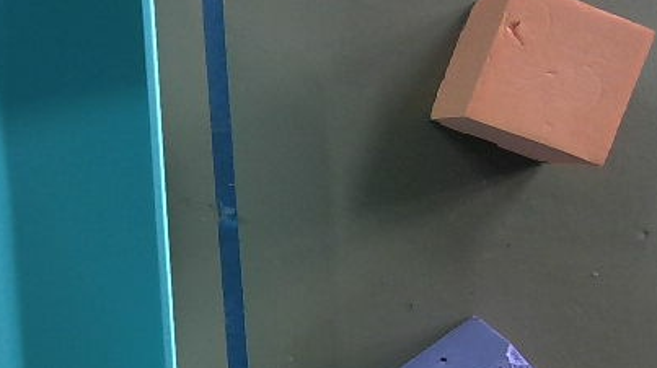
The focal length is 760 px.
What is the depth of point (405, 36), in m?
0.370
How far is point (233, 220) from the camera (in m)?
0.377
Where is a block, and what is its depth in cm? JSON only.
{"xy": [543, 69], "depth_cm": 31.6}
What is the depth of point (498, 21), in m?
0.319
